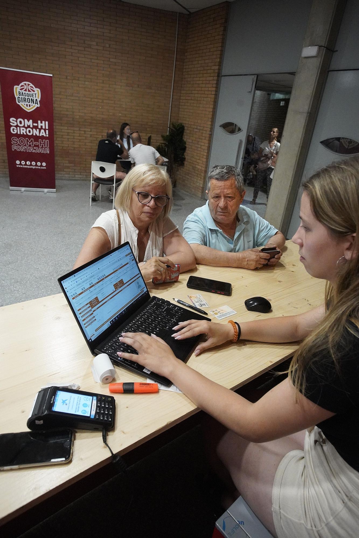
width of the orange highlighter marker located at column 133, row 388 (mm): 22
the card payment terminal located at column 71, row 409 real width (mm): 72
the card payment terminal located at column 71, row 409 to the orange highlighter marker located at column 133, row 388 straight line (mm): 139
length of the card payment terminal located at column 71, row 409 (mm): 157
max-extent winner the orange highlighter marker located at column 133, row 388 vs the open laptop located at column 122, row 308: open laptop
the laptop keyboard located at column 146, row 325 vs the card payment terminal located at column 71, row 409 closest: card payment terminal
